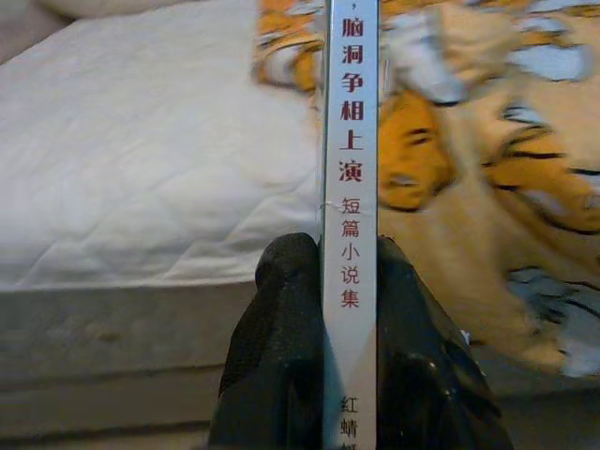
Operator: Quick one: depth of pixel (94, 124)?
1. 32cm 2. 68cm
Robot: 2
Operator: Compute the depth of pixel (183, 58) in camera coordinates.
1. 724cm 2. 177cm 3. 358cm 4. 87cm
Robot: 4
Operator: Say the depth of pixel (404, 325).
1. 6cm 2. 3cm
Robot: 1
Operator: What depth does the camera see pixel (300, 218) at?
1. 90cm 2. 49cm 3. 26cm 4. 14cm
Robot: 2
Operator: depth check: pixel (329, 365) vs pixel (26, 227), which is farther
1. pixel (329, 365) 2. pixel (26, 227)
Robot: 2
